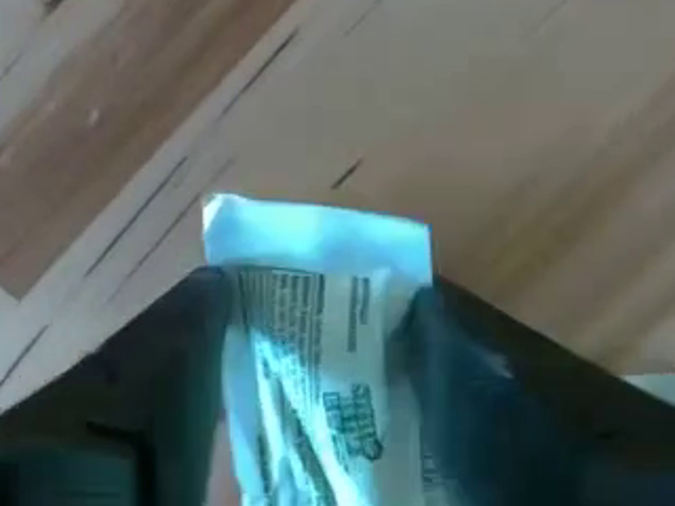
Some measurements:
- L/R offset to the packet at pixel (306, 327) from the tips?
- Left: 3 mm
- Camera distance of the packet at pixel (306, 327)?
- Roughly 99 mm
